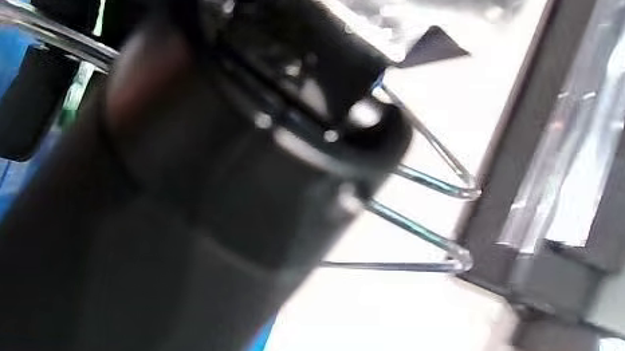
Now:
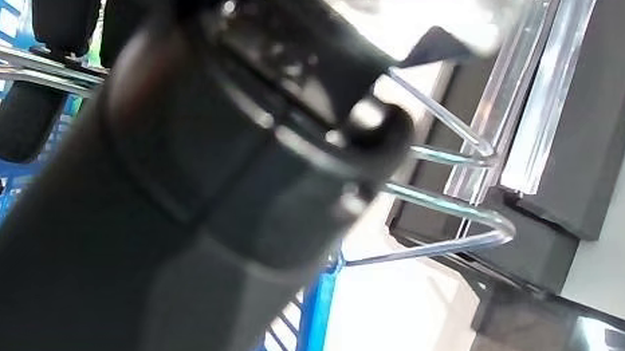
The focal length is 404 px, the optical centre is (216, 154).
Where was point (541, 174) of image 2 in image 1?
[589, 228]
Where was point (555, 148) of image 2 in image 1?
[603, 204]
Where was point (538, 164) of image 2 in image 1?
[588, 219]
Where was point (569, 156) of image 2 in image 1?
[608, 212]
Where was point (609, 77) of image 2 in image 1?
out of view
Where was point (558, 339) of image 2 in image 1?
out of view
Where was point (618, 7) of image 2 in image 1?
out of view
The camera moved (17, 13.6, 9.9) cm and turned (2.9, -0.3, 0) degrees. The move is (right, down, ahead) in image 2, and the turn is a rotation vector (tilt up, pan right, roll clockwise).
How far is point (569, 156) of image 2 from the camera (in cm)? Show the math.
Same point in image 1: (608, 212)
Lens distortion: small
Without the rotation = (608, 212) rotated by (-2.9, 0.3, 0) degrees = (616, 233)
Shift in y = 233 − 156 = 77 px
Pixels from centre = 233 − 154 = 79 px
Depth = (focal length × move down − pixels from centre × move ahead) / shift = (404 × 13.6 − 79 × 9.9) / 77 = (5494.4 − 782.1) / 77 = 4712.3 / 77 = 61.2 cm
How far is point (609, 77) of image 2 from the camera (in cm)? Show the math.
Same point in image 1: out of view, so can't triangulate
Depth by eye ≈ 62.5 cm
